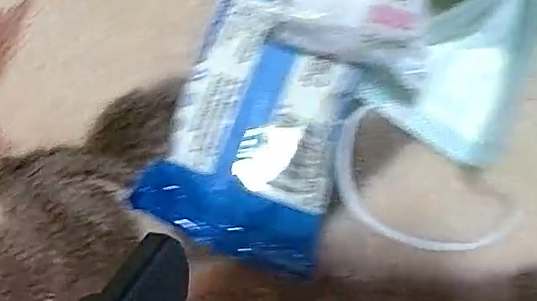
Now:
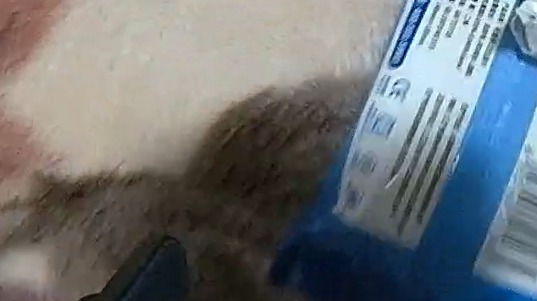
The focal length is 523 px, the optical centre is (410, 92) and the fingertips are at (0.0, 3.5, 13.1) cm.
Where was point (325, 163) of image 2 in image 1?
[169, 133]
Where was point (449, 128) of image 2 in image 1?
[233, 97]
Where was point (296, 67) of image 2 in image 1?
[151, 73]
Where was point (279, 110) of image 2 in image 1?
[141, 101]
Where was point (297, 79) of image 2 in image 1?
[152, 81]
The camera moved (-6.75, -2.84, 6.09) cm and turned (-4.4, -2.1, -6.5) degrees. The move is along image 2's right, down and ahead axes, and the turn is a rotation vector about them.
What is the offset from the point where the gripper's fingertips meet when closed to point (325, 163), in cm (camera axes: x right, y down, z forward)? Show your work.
Same point in image 1: (169, 133)
Lens distortion: too large to triangulate
Estimated depth ≈ 13.7 cm
Right of the camera = (x − centre x) × depth ÷ focal length = (325 − 410) × 13.7 ÷ 523 = -2.2 cm
Down from the camera = (y − centre y) × depth ÷ focal length = (163 − 92) × 13.7 ÷ 523 = 1.9 cm
From the fingertips = (right, down, depth) − fingertips = (-2.2, 1.9, 13.7) − (0.0, 3.5, 13.1) = (-2.2, -1.6, 0.6) cm
Between the fingers? maybe
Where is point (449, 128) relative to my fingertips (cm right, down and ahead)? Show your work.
Same point in image 1: (233, 97)
Lens distortion: small
With the camera's turn undone = (233, 97) rotated by (4.4, 2.1, 6.5) degrees = (256, 38)
Parallax in x = 256 − 449 = -193 px
Pixels from centre = 256 − 410 = -154 px
Depth = (focal length × move right − pixels from centre × move ahead) ÷ parallax = (523 × (-6.75) − (-154) × 6.09) ÷ (-193) = (-3530.25 − (-937.86)) ÷ (-193) = -2592.39 ÷ (-193) = 13.4 cm
Right of the camera = (x − centre x) × depth ÷ focal length = (449 − 410) × 13.4 ÷ 523 = 1.0 cm
Down from the camera = (y − centre y) × depth ÷ focal length = (128 − 92) × 13.4 ÷ 523 = 0.9 cm
From the fingertips = (right, down, depth) − fingertips = (1.0, 0.9, 13.4) − (0.0, 3.5, 13.1) = (1.0, -2.6, 0.3) cm
Between the fingers? no
